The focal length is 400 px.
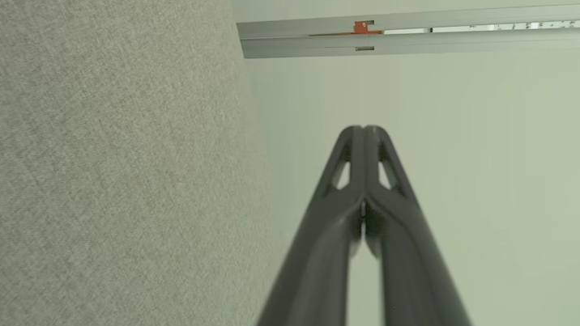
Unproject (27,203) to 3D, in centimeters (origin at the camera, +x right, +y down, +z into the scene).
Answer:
(-10.7, 1.6, 18.0)

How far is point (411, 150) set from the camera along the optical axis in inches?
31.96

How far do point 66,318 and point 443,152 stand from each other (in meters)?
0.740

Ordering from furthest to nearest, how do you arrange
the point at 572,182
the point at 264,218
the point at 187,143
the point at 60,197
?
the point at 572,182 → the point at 264,218 → the point at 187,143 → the point at 60,197

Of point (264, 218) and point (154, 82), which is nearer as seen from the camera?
point (154, 82)

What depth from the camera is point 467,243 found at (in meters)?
0.940

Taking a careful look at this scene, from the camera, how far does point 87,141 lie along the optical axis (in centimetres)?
20.7

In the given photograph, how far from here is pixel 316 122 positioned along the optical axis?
81.4 centimetres

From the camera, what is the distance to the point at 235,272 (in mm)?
386

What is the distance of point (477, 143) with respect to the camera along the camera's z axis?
0.774 m

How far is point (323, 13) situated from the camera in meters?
0.680

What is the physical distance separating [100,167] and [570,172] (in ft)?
2.928

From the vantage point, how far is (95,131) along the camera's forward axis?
0.213 meters

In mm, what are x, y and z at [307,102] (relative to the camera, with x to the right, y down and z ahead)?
(36, -123, 791)

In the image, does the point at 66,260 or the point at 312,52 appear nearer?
the point at 66,260

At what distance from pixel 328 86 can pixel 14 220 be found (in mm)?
638

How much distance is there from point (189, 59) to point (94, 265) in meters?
0.153

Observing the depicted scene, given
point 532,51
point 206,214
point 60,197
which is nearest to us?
point 60,197

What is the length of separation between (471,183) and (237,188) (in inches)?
24.84

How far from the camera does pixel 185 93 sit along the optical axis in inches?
11.57

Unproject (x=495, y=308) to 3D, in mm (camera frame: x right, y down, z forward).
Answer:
(569, 408, 1064)

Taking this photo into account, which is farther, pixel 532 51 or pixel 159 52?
pixel 532 51
